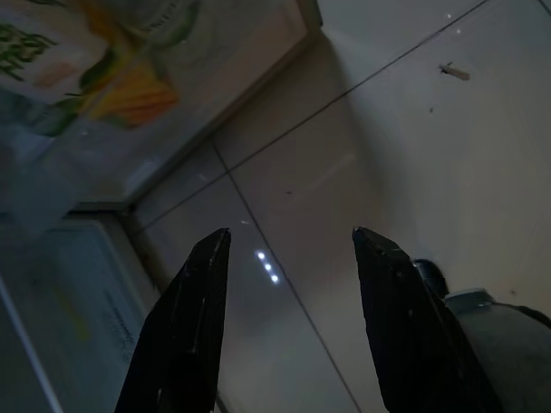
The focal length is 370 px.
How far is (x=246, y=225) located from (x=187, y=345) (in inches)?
24.29

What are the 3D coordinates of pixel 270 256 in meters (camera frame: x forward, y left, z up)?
(0.672, 0.010, -0.090)

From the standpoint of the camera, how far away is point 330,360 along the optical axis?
2.104 feet

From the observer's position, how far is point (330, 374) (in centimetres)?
64.1

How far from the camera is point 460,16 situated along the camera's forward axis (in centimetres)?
56.7

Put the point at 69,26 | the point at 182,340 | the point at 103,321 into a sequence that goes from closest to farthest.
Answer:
1. the point at 182,340
2. the point at 69,26
3. the point at 103,321

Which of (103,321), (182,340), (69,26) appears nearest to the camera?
(182,340)

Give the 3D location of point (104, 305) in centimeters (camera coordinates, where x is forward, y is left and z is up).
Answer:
(55.6, 25.7, -14.9)

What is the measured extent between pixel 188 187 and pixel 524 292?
0.58 m

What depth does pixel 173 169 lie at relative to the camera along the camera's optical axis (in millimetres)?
721

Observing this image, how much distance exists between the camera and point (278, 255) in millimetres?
668

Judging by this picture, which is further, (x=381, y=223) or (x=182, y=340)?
(x=381, y=223)

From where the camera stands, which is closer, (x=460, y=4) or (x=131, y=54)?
(x=131, y=54)

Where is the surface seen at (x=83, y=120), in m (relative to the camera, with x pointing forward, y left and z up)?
(0.317, 0.165, 0.074)

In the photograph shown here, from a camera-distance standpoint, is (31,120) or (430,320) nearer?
(430,320)

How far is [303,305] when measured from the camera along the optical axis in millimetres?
656

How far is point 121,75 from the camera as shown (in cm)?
28.1

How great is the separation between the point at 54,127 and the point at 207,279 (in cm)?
30.2

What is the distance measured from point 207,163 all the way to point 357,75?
1.024 ft

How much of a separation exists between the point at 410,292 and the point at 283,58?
588 millimetres

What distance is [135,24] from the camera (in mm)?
248

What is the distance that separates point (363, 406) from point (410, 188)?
37.0cm

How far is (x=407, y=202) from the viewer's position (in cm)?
59.6
